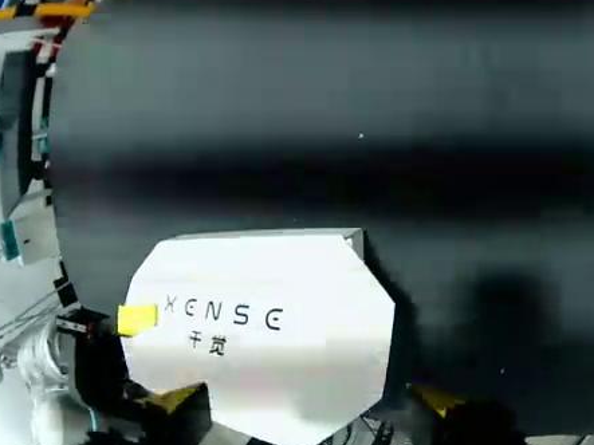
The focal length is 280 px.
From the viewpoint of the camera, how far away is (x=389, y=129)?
0.638 ft

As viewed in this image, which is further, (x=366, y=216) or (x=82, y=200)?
(x=82, y=200)

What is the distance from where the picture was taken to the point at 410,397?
83mm

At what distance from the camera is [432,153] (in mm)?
184

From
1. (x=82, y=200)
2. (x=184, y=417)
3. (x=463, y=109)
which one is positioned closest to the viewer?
(x=184, y=417)

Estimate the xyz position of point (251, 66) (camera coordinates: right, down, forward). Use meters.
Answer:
(-0.041, -0.148, 0.231)

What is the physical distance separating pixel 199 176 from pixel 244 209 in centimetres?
6.6

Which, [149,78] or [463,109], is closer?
[463,109]

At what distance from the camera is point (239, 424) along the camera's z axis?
16.3 cm

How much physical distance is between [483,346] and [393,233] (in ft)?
0.418

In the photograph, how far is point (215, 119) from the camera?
25.7 centimetres

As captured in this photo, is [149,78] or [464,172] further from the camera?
[149,78]

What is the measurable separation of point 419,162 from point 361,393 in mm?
163

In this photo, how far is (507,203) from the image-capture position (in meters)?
0.164

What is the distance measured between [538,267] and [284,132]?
0.232 meters

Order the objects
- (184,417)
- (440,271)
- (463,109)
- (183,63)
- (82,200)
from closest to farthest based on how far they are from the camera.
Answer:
(184,417) < (463,109) < (440,271) < (183,63) < (82,200)

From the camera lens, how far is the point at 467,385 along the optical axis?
0.633 ft

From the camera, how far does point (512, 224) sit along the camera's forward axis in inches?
6.45

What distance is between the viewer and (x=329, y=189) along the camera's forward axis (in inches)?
8.79

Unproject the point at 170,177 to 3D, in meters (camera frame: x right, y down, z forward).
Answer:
(-0.141, -0.056, 0.296)

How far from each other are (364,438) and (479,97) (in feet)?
4.171

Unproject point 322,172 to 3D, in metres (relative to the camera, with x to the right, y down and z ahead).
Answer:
(0.020, -0.041, 0.223)

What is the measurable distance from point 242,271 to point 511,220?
21.1 cm
